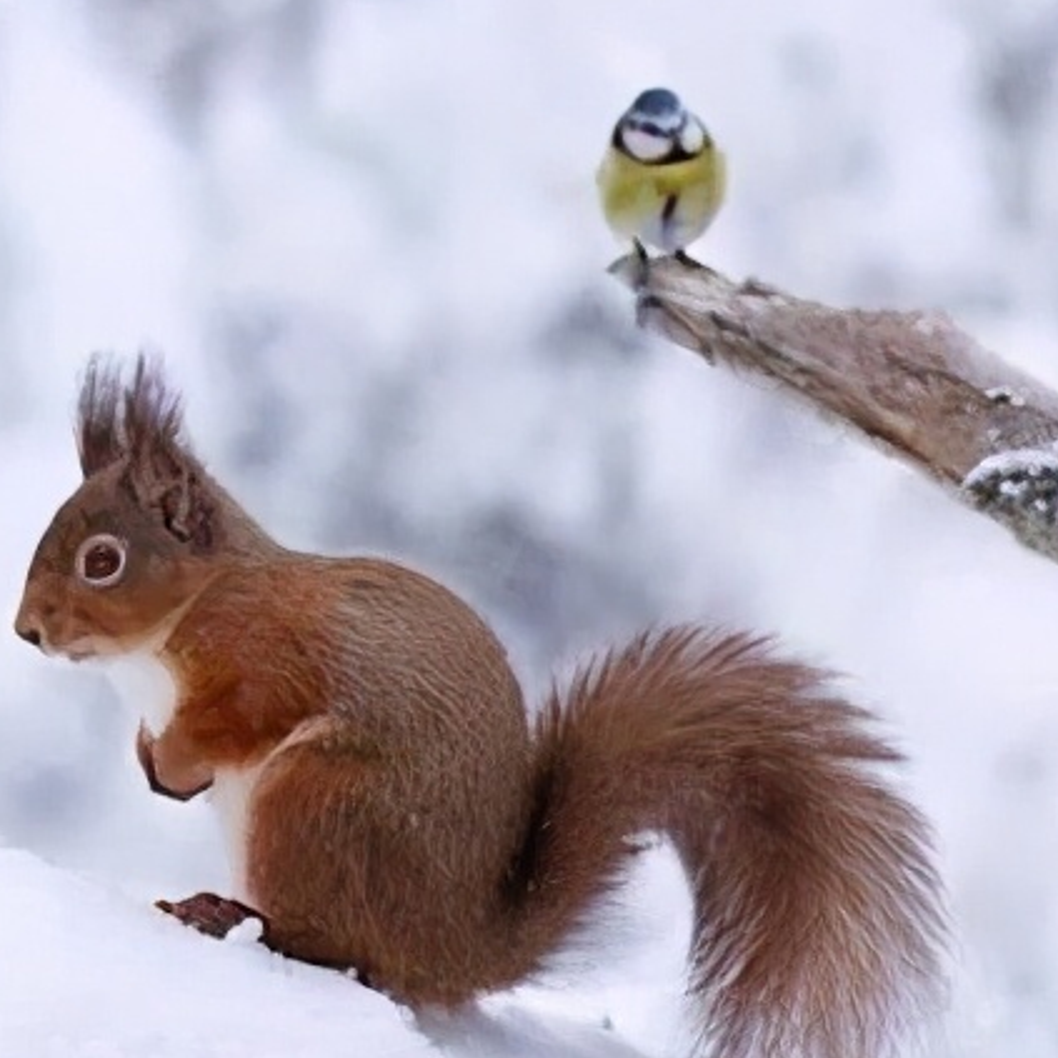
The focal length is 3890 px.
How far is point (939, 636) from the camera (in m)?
1.130
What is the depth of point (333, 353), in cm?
117.2
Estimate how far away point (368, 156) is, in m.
1.180
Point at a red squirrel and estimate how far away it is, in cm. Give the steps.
Pixel: (491, 781)
Endpoints: (36, 551), (939, 986)
Size in the image = √((939 − 36)² + (986 − 551)²) = 1002 px
Real size ≈ 25.0 cm
Depth = focal length × real size ÷ size in the image = 3890 × 25.0 ÷ 1002 = 97.1 cm
